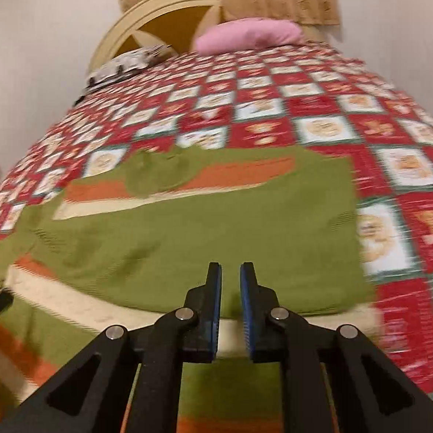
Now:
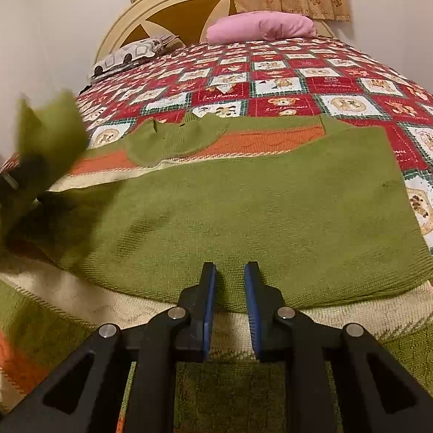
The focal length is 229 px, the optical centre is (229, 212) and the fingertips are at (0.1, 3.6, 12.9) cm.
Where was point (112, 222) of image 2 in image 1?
[112, 247]
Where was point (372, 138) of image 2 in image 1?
[334, 169]
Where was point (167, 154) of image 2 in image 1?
[157, 187]
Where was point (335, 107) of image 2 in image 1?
[310, 132]
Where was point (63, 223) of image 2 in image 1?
[71, 247]
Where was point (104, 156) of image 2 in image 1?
[102, 185]
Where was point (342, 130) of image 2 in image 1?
[308, 164]
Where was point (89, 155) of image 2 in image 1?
[88, 183]
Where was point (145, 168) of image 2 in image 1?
[139, 200]
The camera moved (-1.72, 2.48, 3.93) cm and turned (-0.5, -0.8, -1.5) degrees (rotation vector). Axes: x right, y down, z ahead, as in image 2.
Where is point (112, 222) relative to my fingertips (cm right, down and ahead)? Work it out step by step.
Same point in image 1: (112, 247)
Lens distortion: too large to triangulate
Depth ≈ 16.3 cm
Right of the camera ≈ -9.2 cm
Down from the camera ≈ 0.8 cm
Offset = (right, down, depth) - fingertips = (-9.2, 0.8, 16.3) - (0.1, 3.6, 12.9) = (-9.3, -2.8, 3.4) cm
Between the fingers? no
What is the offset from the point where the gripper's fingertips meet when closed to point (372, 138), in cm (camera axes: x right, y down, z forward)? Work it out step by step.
Same point in image 1: (334, 169)
Lens distortion: too large to triangulate
Depth ≈ 17.4 cm
Right of the camera ≈ 13.2 cm
Down from the camera ≈ -6.9 cm
Offset = (right, down, depth) - fingertips = (13.2, -6.9, 17.4) - (0.1, 3.6, 12.9) = (13.1, -10.5, 4.5) cm
Between the fingers? no
